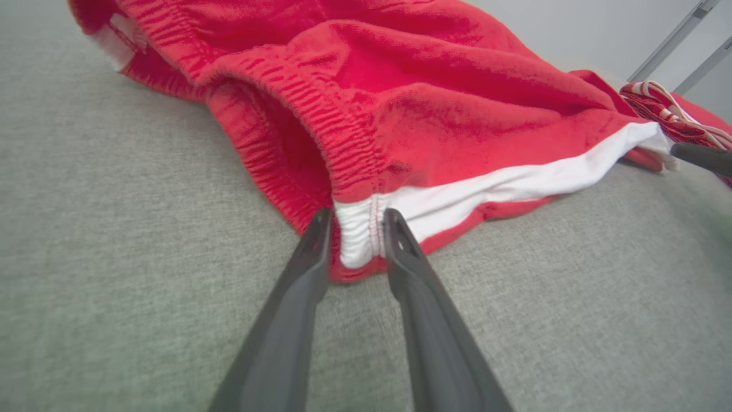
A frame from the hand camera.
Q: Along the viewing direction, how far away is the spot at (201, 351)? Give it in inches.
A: approximately 3.3 inches
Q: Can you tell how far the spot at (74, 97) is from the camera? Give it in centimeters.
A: approximately 13.5 centimeters
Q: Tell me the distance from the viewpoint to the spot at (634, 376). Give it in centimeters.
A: approximately 11.1 centimeters
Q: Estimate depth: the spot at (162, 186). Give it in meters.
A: approximately 0.113 meters
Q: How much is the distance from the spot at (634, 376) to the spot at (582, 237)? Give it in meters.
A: approximately 0.066 meters
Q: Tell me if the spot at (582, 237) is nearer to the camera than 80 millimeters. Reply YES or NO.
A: NO
